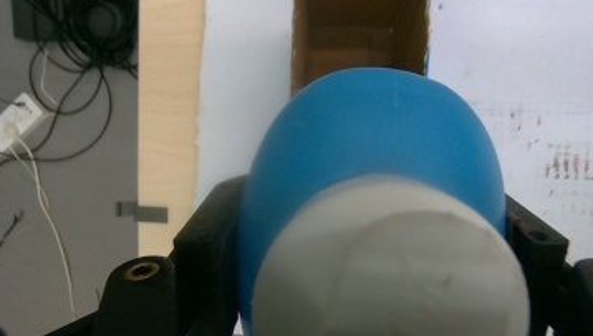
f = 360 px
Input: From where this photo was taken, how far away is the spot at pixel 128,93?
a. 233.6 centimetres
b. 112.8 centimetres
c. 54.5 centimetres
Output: b.
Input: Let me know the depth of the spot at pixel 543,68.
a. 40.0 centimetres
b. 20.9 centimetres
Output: a.
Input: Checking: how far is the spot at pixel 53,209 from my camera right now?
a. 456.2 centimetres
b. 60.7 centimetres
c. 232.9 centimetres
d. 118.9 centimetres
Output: d.
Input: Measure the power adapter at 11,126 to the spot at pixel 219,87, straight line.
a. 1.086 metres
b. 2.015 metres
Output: a.
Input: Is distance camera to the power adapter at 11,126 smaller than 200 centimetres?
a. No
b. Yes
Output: b.
